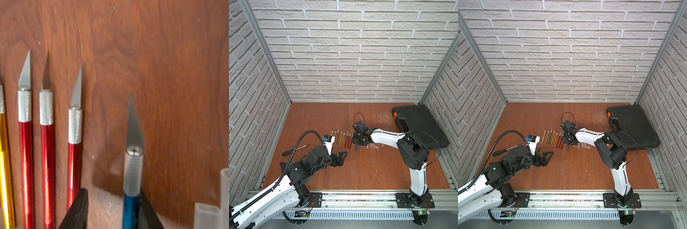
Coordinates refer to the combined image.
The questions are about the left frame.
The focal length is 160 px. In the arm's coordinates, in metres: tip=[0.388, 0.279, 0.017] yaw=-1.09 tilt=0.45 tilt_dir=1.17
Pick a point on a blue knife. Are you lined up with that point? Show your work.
Blue knife: pixel (132, 176)
Where the gripper would land: (115, 189)
Offset right in the image ≈ 0.011 m
Offset up in the image ≈ 0.012 m
Image right, in the arm's axes = (cos(yaw), sin(yaw)) = (cos(-1.09), sin(-1.09)) = (0.462, -0.887)
Image up, in the arm's axes = (-sin(yaw), cos(yaw)) = (0.887, 0.462)
Move = offset right × image right + offset up × image up = 0.011 × (0.462, -0.887) + 0.012 × (0.887, 0.462) = (0.016, -0.004) m
New position = tip + move = (0.388, 0.279) + (0.016, -0.004) = (0.404, 0.275) m
Distance to move = √(0.016² + (-0.004)²) = 0.016 m
Lined up (within 0.02 m)? 0.016 < 0.02, so yes
